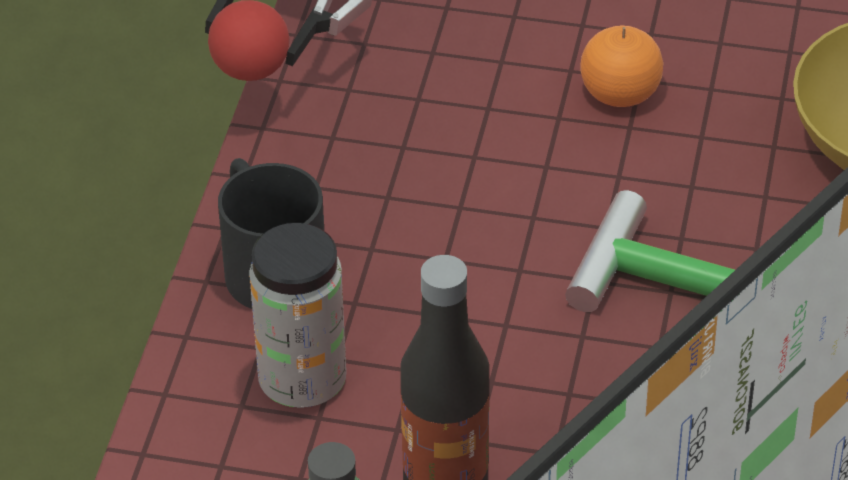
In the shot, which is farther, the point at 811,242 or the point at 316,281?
the point at 316,281

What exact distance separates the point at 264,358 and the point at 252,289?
0.209 ft

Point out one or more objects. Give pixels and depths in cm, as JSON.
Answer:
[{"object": "jar", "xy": [298, 315], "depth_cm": 187.0}]

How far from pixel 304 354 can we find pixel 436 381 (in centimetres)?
16.7

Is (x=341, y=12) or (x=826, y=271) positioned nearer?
(x=826, y=271)

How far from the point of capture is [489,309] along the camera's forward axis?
79.31 inches

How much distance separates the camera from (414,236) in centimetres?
207.0

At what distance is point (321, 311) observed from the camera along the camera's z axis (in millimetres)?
1876

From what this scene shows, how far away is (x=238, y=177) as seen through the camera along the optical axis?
78.88 inches

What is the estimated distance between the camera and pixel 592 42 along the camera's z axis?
2147 mm

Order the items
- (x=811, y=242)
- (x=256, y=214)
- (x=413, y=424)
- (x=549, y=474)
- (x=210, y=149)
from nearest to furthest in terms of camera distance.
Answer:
(x=549, y=474), (x=811, y=242), (x=413, y=424), (x=256, y=214), (x=210, y=149)

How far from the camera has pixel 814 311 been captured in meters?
1.517

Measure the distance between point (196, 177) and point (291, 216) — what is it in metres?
1.035

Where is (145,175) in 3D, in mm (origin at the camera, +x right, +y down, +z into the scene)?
(-320, -74, 3068)

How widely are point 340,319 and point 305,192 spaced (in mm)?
147

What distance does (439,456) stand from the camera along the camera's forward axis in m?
1.809

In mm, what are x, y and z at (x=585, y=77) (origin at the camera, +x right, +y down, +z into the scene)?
(130, -131, 2149)

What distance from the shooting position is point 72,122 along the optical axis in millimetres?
3132
